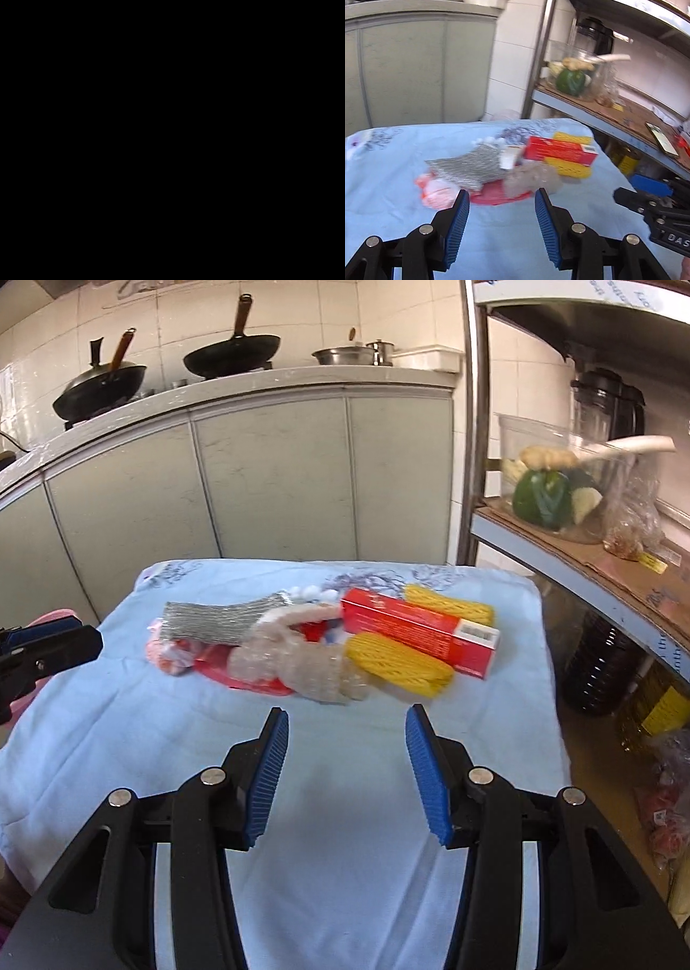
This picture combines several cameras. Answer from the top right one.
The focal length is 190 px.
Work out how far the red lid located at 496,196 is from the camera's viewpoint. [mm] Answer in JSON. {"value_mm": 252}
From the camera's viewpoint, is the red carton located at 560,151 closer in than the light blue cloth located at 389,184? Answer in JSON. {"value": false}
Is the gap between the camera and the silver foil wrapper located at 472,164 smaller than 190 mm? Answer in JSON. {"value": false}
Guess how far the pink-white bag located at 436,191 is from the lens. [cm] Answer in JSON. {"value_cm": 20.1}
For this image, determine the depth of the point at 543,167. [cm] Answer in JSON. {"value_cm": 26.5}
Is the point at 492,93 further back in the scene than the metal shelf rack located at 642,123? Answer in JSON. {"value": true}
